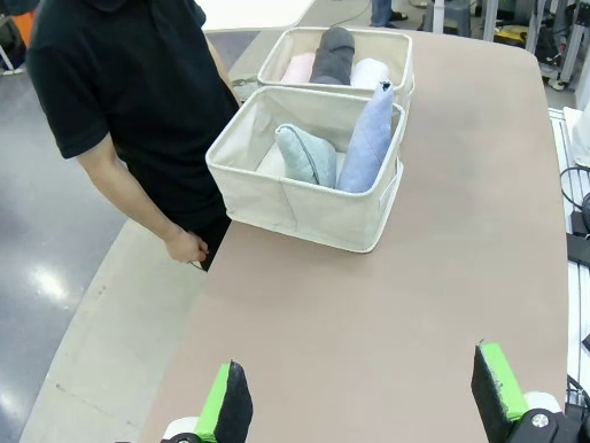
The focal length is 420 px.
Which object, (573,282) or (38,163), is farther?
(38,163)

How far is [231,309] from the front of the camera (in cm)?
64.4

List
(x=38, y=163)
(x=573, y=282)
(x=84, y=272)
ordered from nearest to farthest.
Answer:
1. (x=573, y=282)
2. (x=84, y=272)
3. (x=38, y=163)

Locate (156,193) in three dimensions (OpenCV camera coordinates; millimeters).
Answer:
(-306, -64, 888)

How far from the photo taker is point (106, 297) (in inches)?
68.64

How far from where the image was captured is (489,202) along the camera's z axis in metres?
0.692

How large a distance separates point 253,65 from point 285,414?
100.12 inches

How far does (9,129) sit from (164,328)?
8.781ft

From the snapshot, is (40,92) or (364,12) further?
(364,12)

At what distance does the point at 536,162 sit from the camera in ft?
2.409

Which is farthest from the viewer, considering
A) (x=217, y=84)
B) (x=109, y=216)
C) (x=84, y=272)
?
(x=109, y=216)

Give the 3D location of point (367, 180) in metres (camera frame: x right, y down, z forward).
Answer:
(0.113, -0.064, 0.642)

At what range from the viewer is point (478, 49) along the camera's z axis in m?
0.993

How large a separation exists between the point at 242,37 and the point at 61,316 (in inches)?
91.80

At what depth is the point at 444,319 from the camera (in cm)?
58.1

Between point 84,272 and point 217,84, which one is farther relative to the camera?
point 84,272

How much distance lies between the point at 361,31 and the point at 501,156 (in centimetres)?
39.4

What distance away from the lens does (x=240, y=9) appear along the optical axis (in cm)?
134.0

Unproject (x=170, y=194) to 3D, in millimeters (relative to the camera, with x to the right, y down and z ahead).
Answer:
(-276, -61, 894)

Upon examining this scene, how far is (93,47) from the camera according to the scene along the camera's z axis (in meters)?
0.612

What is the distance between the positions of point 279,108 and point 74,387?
1.459 metres

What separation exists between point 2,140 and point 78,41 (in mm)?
3140

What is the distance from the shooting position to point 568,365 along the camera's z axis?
2.050 feet
